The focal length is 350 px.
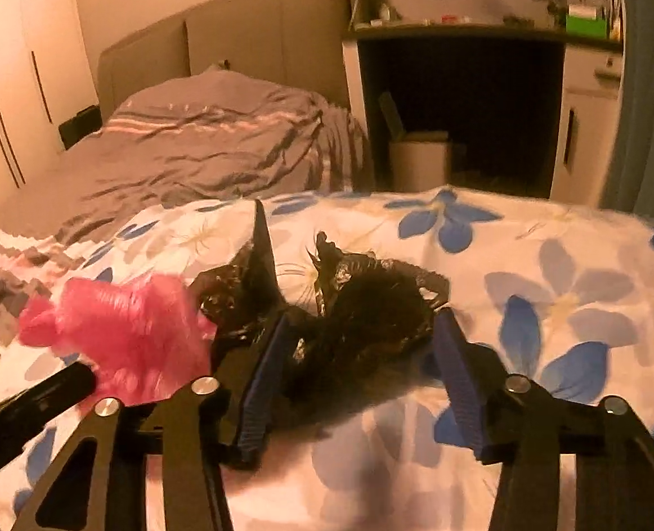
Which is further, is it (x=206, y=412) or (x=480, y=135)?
(x=480, y=135)

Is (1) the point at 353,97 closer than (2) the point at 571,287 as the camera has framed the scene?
No

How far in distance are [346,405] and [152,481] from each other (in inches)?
4.49

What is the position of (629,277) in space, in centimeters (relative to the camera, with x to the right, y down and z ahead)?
(20.7, 1.4, 17.3)

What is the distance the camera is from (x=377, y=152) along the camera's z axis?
1.228m

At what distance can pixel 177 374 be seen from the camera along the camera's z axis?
0.147 m

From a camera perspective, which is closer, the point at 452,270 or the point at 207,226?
the point at 452,270

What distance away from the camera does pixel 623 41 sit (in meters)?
0.578

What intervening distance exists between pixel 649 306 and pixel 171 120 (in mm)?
1545

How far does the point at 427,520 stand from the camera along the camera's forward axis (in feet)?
0.365

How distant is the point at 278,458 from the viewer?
0.485ft

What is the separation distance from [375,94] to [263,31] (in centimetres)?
62.3

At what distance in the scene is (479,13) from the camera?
3.671 ft

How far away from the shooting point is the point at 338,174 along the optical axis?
3.395ft

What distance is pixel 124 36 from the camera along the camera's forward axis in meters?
1.663

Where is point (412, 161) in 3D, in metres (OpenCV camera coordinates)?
(0.332, -0.405, 1.292)

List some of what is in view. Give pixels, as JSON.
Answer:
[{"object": "black bag", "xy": [362, 294]}]

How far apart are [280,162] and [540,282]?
2.706ft
